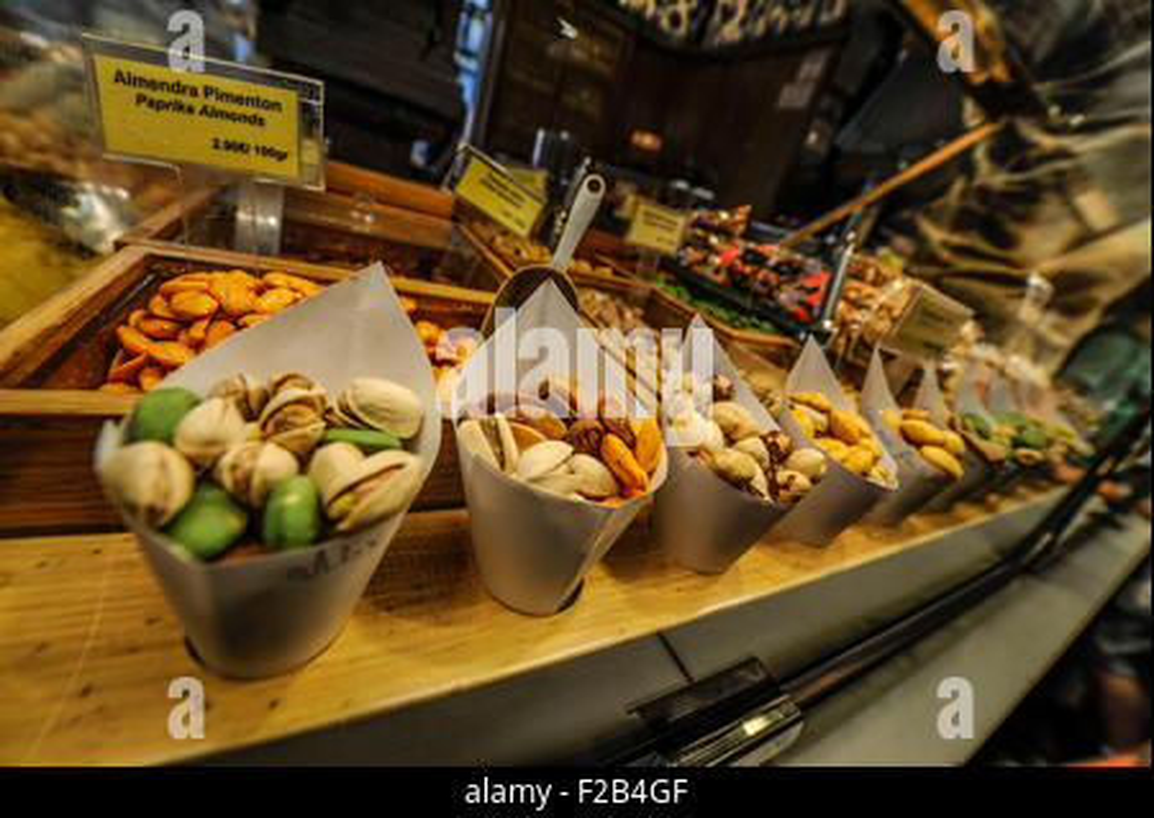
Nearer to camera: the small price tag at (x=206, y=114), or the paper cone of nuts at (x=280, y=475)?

the paper cone of nuts

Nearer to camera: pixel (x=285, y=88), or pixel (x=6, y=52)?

pixel (x=285, y=88)

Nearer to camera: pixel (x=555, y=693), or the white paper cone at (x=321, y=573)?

the white paper cone at (x=321, y=573)

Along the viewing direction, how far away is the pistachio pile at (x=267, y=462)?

14.3cm

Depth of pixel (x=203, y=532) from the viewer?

13.1cm

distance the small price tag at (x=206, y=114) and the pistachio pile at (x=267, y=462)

19.5cm

